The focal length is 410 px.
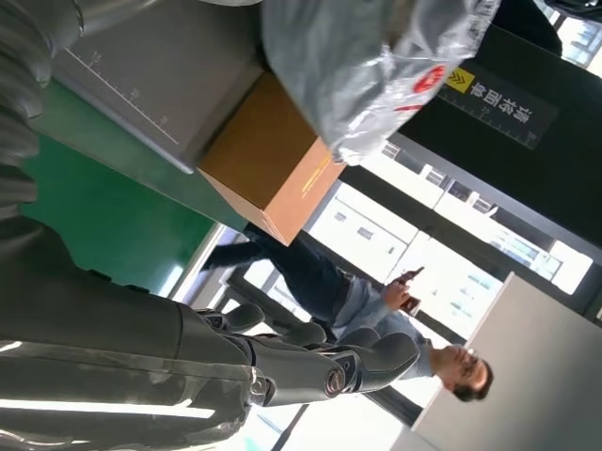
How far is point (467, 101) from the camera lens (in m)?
0.398

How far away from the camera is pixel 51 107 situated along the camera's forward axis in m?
0.316

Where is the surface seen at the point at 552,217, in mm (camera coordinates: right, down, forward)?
(231, -7, 366)

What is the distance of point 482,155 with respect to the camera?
1.266ft

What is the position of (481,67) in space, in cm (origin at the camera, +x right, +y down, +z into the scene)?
(18.0, -15.8, 40.1)

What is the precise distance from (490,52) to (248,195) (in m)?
0.311

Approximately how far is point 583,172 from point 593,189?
0.018m

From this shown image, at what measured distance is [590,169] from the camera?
1.204 feet

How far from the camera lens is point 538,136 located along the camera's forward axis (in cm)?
37.9

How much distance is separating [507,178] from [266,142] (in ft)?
0.916

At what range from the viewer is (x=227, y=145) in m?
0.514

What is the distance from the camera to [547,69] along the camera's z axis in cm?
38.8

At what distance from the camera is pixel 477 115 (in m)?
0.393

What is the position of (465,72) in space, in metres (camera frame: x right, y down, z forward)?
(0.165, -0.153, 0.403)

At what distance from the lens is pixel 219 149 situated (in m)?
0.515
